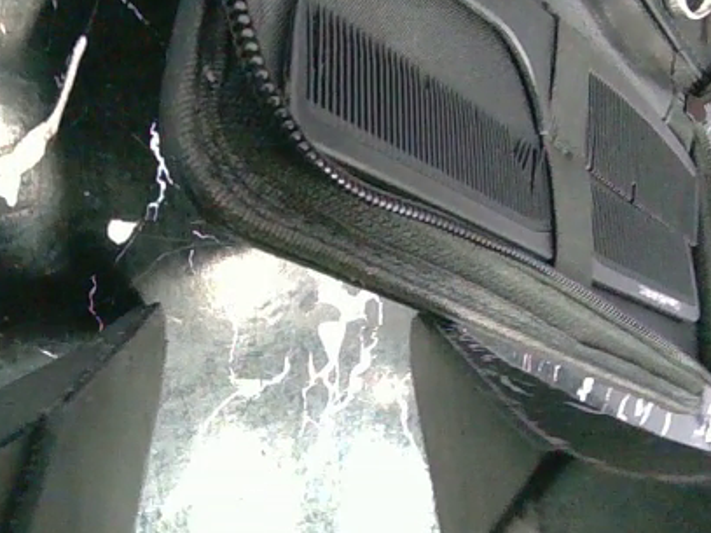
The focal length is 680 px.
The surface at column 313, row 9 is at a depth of 11.9 centimeters.
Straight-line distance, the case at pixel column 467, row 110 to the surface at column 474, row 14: 2.5 centimeters.
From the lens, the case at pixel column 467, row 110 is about 14.8 centimeters away.
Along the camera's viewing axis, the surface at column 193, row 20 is 10.5 centimeters out.
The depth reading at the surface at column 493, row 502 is 9.7 centimeters.
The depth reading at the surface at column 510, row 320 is 15.6 centimeters.
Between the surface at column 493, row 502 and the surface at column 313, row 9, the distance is 8.5 centimeters.
